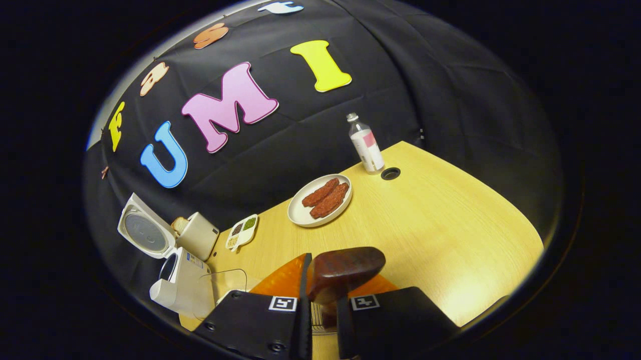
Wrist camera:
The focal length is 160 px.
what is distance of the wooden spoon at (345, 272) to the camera 56 mm
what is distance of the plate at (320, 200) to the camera 460 mm
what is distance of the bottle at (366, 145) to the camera 393 mm
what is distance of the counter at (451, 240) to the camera 181 mm
